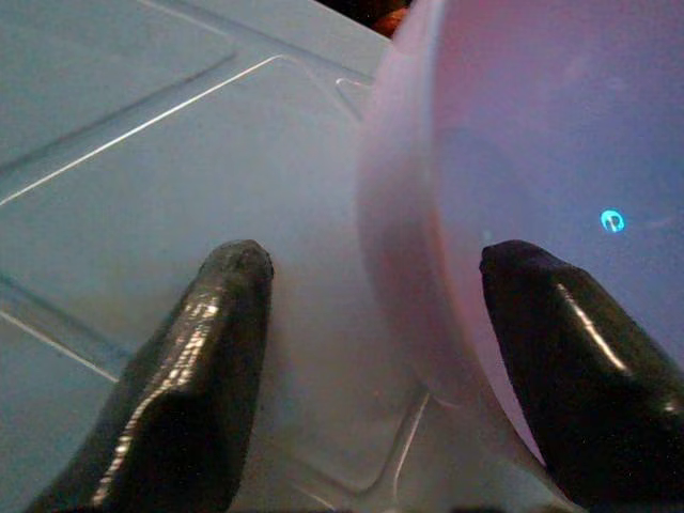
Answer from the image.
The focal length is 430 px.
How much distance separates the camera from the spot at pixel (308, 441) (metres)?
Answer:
0.09 m
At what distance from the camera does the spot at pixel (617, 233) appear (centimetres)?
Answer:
15 cm
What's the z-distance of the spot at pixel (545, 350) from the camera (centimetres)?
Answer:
7 cm
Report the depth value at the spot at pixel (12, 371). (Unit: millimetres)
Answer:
72 mm
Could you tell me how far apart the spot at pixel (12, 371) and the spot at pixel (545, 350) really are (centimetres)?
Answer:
9 cm
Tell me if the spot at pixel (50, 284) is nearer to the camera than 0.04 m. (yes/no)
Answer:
No
